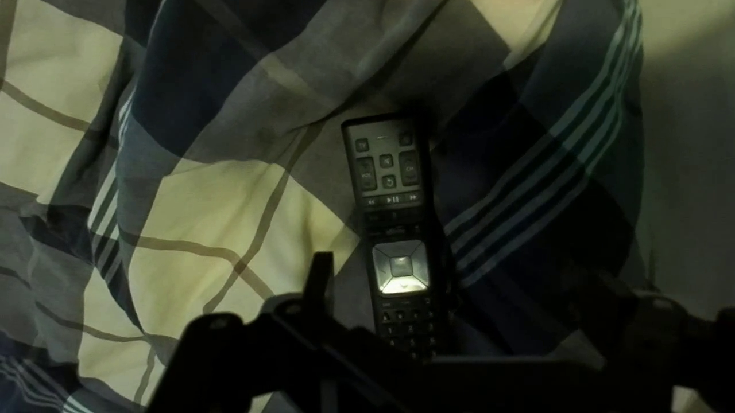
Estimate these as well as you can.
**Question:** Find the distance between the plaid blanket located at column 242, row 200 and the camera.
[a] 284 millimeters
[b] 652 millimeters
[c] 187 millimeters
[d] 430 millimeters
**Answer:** [a] 284 millimeters

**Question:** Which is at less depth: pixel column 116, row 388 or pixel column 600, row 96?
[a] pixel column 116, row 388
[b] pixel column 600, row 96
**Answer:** [b] pixel column 600, row 96

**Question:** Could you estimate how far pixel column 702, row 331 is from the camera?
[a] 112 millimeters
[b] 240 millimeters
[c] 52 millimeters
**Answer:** [a] 112 millimeters

